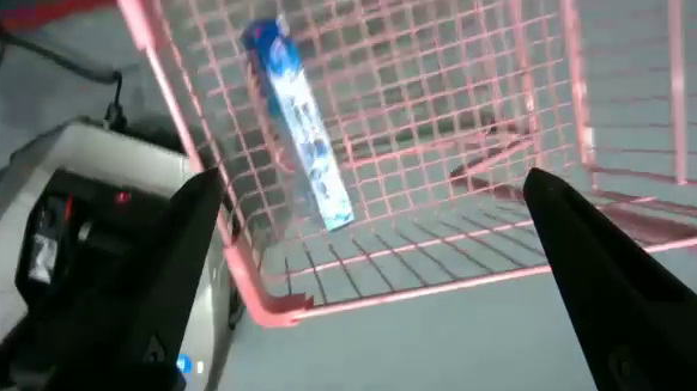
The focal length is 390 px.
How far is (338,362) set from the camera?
3.757 ft

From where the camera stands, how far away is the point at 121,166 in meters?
0.77

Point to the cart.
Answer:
(355,292)

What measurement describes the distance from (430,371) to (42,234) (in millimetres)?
1058

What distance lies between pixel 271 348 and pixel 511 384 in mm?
755

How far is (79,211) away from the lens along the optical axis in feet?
2.57

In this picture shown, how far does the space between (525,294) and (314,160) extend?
988 mm

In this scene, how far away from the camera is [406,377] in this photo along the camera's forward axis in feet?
3.89

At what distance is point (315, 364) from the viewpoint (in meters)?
1.14

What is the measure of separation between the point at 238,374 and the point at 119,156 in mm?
708

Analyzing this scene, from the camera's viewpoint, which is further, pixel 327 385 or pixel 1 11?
pixel 327 385

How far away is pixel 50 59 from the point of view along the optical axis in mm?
909

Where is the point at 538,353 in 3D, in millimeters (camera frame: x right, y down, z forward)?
(573, 480, 1201)

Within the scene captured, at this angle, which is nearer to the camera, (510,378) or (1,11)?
(1,11)

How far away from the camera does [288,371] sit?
44.79 inches

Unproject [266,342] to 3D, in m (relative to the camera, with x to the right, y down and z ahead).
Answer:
(-0.232, 0.414, 1.098)

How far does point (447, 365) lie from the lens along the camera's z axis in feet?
3.89

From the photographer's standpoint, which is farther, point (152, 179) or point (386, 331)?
point (386, 331)
